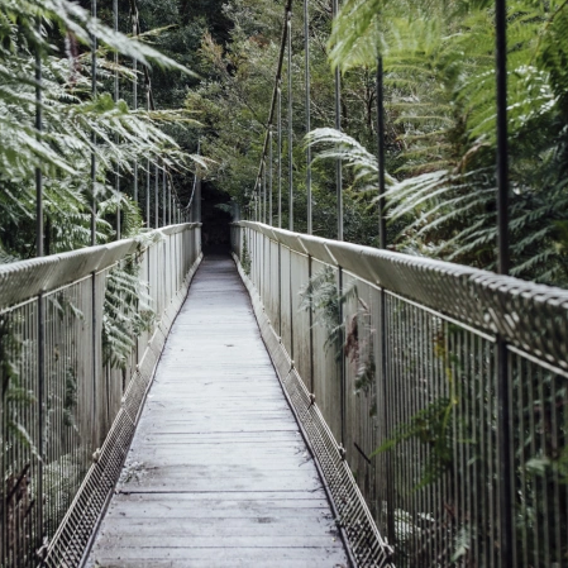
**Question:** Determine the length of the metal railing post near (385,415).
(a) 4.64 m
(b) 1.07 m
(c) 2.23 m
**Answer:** (b)

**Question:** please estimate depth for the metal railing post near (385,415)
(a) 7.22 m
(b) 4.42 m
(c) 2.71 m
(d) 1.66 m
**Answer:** (b)

